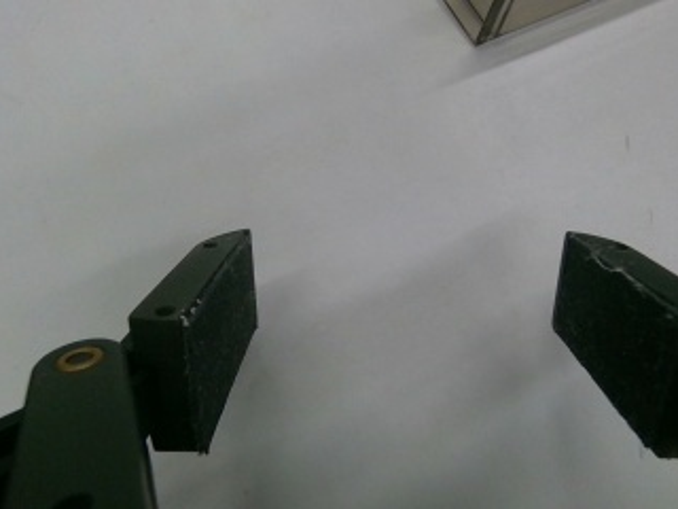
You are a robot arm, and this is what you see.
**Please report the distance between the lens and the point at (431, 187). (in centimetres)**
Depth: 13.0cm.

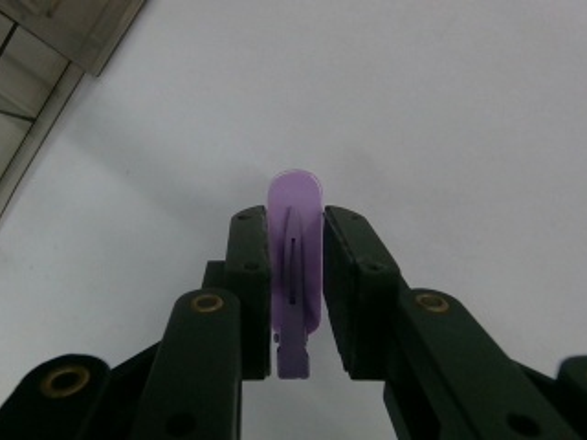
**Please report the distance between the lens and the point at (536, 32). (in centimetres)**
Depth: 13.4cm.

